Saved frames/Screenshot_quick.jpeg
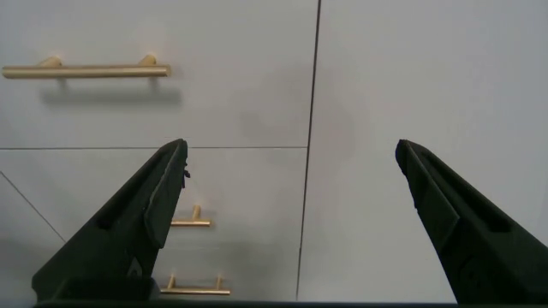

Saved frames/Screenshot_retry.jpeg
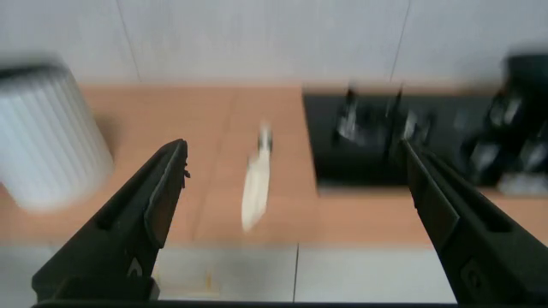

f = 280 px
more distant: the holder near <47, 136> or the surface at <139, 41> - The surface at <139, 41>
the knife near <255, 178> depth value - 0.47 meters
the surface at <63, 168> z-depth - 0.43 meters
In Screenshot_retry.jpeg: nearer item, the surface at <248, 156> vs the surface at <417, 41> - The surface at <248, 156>
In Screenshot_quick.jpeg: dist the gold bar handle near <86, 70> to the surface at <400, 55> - 0.29 meters
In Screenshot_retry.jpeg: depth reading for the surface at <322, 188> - 0.47 meters
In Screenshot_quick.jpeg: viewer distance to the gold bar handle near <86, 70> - 0.25 meters
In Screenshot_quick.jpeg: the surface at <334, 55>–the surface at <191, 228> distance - 0.35 meters
